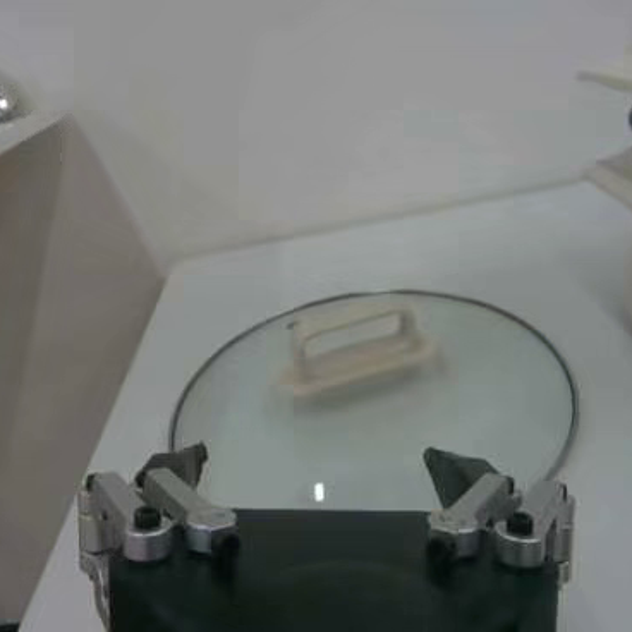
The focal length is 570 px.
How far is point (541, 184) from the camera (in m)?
0.660
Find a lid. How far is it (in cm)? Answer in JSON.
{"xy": [371, 378], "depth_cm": 42.2}
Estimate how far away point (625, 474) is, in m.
0.309
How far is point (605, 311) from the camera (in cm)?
43.6
